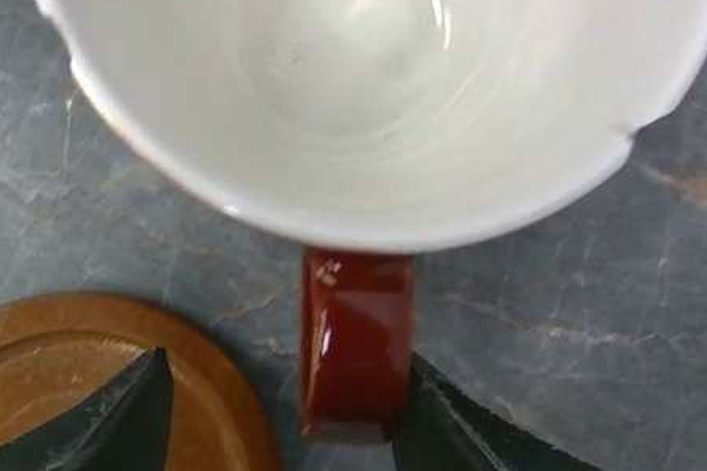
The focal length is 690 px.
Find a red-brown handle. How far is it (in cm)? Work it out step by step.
Position in the image: (357, 346)
Opposite edges: (299, 343), (412, 345)
Span in pixels = sqrt((412 - 299)^2 + (345 - 343)^2) = 113 px
Real span ≈ 1.9 cm
Depth = focal length * real span / span in pixels = 690 * 1.9 / 113 = 11.6 cm
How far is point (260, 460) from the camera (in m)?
0.185
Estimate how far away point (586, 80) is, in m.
0.119
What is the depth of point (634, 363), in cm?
19.7
